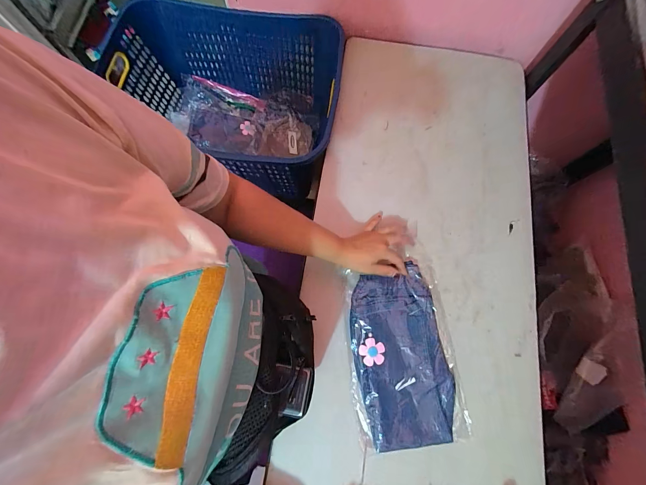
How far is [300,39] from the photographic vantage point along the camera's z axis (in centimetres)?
75.0

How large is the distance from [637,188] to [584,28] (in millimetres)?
502

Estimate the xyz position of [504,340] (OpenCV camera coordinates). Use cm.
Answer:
(33.1, 17.9, 51.8)

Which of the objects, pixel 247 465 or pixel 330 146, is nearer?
pixel 247 465

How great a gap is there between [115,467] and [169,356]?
6.2 cm

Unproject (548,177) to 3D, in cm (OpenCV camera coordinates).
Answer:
(74.9, -21.6, 94.4)

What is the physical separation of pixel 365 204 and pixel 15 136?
51.4 centimetres

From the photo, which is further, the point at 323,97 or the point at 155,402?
the point at 323,97

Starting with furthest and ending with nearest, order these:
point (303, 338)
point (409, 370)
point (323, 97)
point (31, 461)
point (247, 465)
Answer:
1. point (323, 97)
2. point (409, 370)
3. point (303, 338)
4. point (247, 465)
5. point (31, 461)

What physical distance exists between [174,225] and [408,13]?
77.8 cm

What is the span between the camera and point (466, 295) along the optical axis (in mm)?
543

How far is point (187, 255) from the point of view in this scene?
209 mm

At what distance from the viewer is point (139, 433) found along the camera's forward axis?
17.5 centimetres

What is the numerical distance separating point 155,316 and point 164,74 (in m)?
0.902

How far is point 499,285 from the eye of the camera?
53.6cm

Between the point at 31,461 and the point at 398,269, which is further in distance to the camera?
the point at 398,269

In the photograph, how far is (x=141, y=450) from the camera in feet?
0.564

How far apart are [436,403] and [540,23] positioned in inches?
35.25

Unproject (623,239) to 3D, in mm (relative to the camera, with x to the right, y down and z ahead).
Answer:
(878, -9, 830)

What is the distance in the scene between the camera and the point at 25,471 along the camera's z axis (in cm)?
14.0

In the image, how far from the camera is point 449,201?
60.0 cm

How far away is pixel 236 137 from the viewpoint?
0.864m

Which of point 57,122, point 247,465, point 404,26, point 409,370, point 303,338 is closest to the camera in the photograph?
point 57,122
